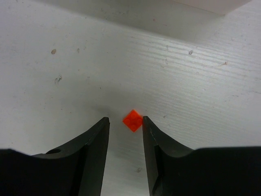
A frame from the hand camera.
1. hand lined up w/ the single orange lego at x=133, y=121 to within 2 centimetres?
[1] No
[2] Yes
2
